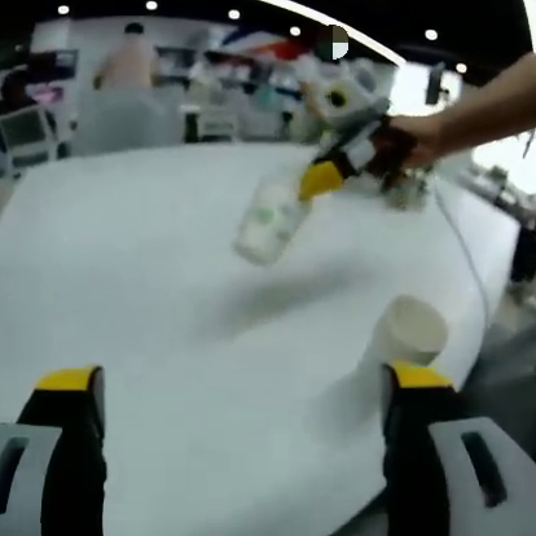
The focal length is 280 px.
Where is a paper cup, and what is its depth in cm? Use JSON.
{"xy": [275, 216], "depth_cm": 27.5}
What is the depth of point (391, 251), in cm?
53.1
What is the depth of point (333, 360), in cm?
29.7
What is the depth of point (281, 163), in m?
1.002
